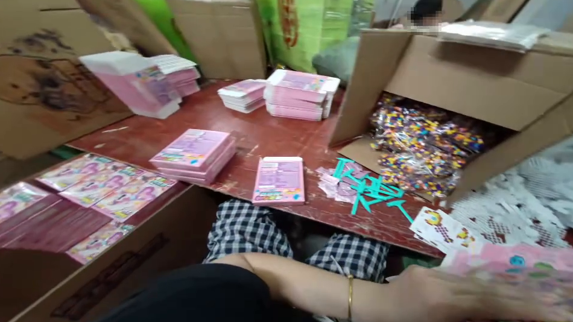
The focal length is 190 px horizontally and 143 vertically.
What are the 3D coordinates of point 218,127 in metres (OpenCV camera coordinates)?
(-0.268, -0.185, 0.825)

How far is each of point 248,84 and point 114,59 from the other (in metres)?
0.42

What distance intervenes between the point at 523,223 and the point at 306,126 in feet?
2.47

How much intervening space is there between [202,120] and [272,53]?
0.78 metres

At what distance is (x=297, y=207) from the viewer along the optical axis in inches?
20.40

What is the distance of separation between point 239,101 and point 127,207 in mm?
593

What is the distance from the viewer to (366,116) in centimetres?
57.0

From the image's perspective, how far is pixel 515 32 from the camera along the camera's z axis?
0.28 meters

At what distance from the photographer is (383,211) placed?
19.20 inches

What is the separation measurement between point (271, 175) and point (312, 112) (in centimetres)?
39.0

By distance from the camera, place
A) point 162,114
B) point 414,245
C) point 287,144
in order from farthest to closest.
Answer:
1. point 162,114
2. point 287,144
3. point 414,245

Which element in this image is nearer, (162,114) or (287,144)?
(287,144)

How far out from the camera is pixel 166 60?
32.60 inches

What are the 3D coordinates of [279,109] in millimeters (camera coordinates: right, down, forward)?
(-25, -277, 776)

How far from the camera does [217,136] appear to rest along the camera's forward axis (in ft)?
1.96

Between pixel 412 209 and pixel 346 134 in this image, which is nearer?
pixel 412 209

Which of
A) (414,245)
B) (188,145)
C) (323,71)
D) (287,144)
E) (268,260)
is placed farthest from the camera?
(323,71)

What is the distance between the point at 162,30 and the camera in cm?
106.4

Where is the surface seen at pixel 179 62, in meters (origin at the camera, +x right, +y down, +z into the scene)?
(-0.450, -0.559, 0.880)

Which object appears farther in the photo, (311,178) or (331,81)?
(331,81)

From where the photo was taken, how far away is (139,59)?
733 millimetres

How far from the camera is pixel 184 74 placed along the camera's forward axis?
930 mm

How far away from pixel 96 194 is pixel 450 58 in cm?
104.6
